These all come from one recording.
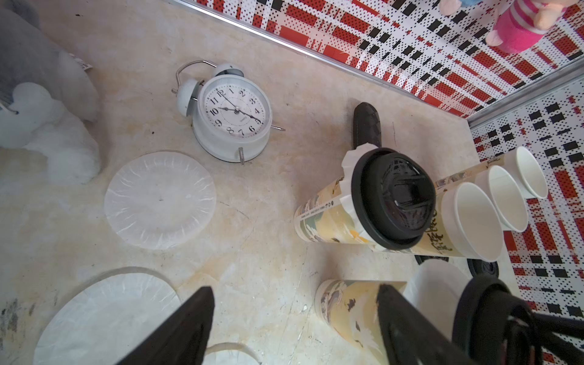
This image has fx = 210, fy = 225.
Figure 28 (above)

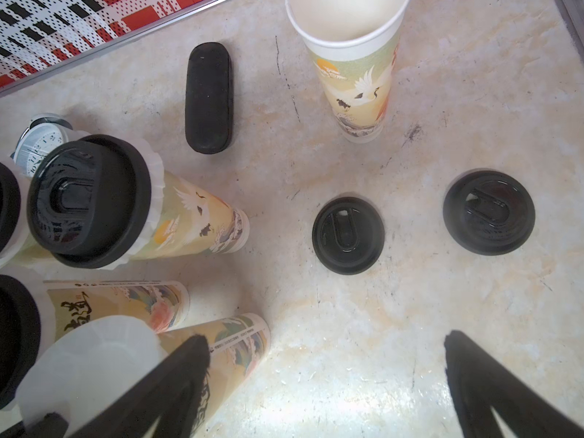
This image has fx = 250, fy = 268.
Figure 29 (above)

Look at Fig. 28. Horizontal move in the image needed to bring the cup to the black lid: left.
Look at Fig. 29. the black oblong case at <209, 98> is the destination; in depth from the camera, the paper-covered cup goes farther
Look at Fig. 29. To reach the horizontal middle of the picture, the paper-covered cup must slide right.
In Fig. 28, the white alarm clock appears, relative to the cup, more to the left.
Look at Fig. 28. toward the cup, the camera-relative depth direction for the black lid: farther
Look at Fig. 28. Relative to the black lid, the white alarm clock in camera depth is farther.
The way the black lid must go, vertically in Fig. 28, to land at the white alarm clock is up.
